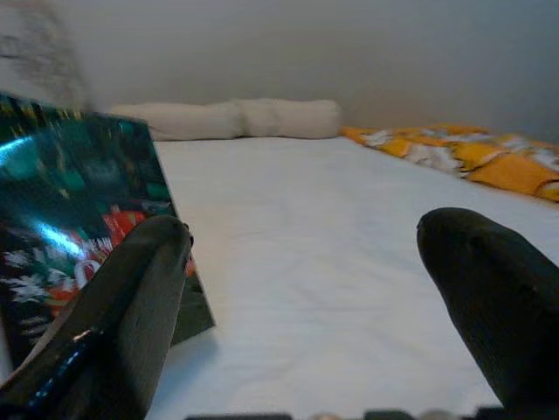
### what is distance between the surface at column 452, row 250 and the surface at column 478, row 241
~0.9 cm

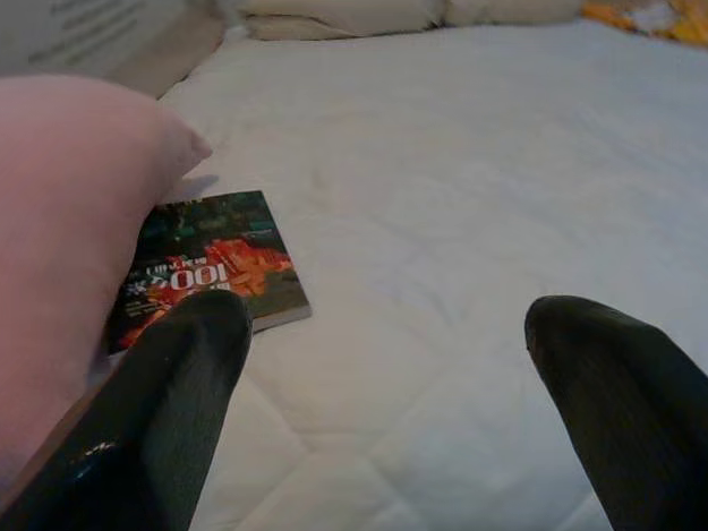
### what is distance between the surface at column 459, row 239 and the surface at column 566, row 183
~16.9 cm

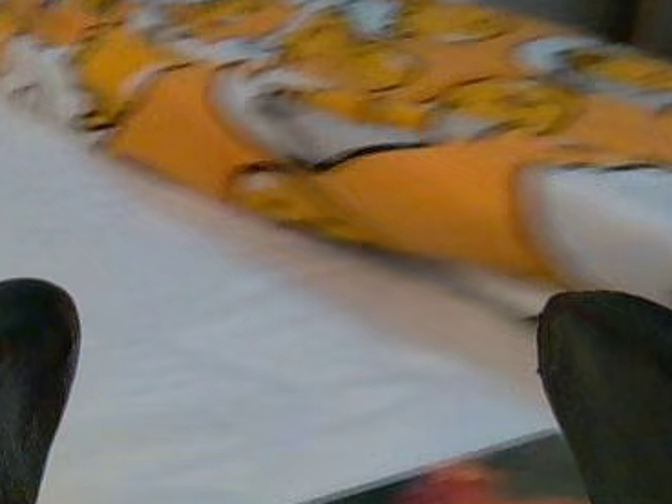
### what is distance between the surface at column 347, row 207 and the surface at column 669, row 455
~33.9 cm

